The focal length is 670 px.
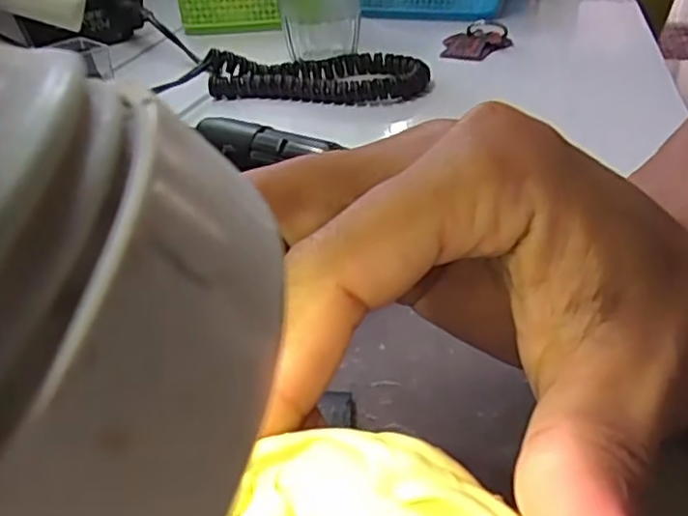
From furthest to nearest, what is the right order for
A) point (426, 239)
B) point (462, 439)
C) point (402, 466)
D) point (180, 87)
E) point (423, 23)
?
point (423, 23) → point (180, 87) → point (462, 439) → point (426, 239) → point (402, 466)

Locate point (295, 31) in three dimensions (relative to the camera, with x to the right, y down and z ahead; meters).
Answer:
(-0.036, -0.167, 0.494)

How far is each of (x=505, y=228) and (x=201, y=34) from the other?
1.704ft

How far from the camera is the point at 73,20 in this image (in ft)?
1.478

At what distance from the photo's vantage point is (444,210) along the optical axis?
0.396 ft

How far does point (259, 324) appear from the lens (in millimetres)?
134

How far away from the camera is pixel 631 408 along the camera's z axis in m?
0.109

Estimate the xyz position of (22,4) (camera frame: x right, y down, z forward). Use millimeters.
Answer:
(-208, -165, 434)

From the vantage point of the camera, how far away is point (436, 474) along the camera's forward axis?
100mm

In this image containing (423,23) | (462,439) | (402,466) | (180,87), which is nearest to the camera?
(402,466)

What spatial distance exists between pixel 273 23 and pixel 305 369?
0.524 meters

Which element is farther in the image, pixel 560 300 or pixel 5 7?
pixel 5 7

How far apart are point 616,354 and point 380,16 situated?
0.530 meters

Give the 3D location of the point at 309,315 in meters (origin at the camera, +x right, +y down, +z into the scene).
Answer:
(-0.006, 0.010, 0.113)

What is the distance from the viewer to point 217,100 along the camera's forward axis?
1.457 feet

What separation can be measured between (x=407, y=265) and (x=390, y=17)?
1.715 feet

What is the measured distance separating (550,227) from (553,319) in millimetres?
17

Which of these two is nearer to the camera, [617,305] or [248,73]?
[617,305]

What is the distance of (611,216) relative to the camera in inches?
5.09

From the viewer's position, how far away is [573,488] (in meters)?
0.086

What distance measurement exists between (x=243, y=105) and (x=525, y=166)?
0.345m

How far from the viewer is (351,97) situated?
422 millimetres

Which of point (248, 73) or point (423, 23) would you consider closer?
point (248, 73)
